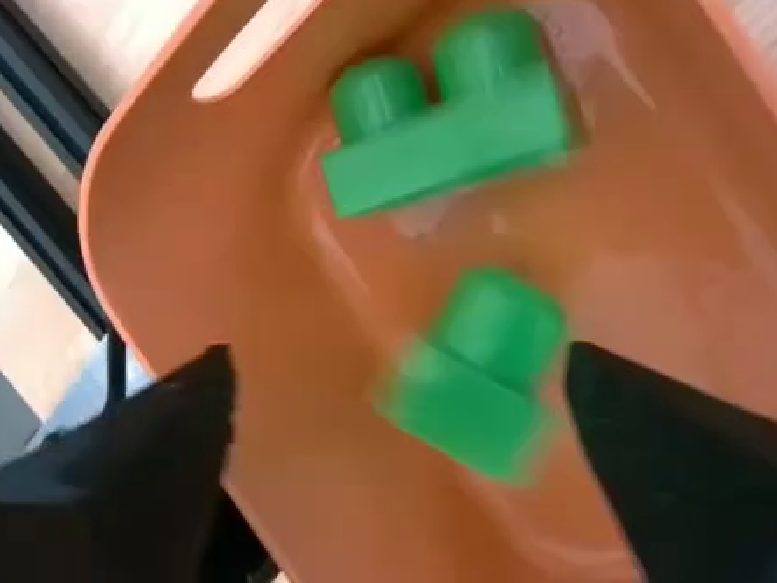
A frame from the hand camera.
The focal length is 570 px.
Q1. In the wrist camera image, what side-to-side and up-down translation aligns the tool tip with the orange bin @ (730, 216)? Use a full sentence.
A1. Centering the claw on the orange bin @ (730, 216) means moving it 0.090 meters to the right and 0.019 meters up.

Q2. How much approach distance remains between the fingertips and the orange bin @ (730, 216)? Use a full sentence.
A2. Measured along the approach axis, the fingertips are short of the orange bin @ (730, 216) by 0.048 meters.

